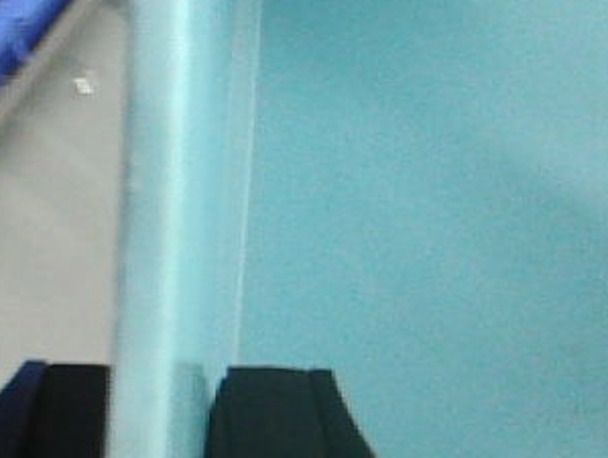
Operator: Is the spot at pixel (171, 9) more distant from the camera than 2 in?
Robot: Yes.
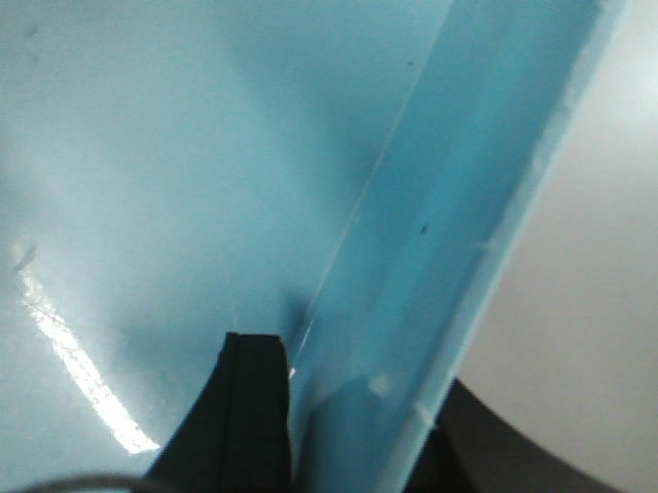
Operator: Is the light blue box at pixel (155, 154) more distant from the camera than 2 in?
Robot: Yes.
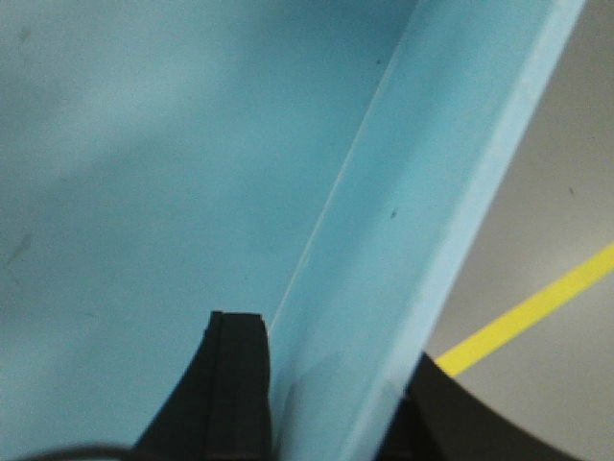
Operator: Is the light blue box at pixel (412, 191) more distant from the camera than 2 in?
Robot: Yes.
